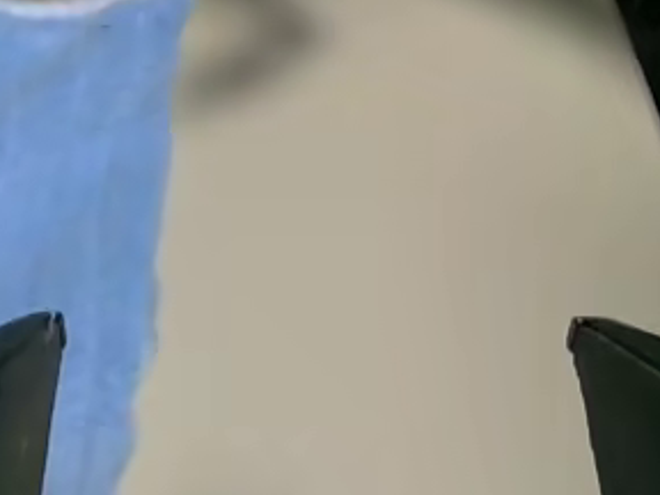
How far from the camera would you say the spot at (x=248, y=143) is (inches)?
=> 11.1 inches.
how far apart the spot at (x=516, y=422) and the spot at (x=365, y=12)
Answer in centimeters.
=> 17.9 centimeters.
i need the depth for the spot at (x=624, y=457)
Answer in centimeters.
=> 10.3 centimeters.
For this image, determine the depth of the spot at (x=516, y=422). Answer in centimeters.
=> 24.3 centimeters.
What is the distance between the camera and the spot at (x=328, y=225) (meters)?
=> 0.269 meters.
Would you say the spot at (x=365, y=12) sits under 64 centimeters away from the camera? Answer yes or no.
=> Yes.
